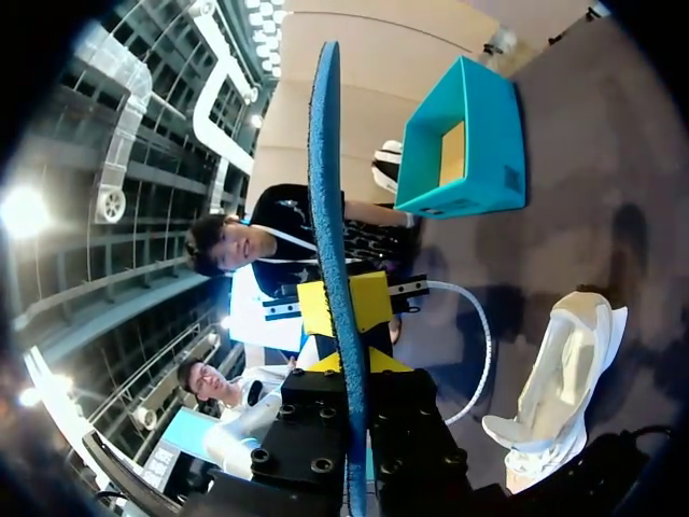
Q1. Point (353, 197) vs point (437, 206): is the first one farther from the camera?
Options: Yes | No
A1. Yes

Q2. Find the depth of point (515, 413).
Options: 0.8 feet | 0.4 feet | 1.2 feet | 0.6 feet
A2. 0.8 feet

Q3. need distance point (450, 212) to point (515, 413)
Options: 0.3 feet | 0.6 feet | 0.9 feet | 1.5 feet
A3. 1.5 feet

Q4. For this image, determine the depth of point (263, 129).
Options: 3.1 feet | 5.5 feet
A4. 5.5 feet

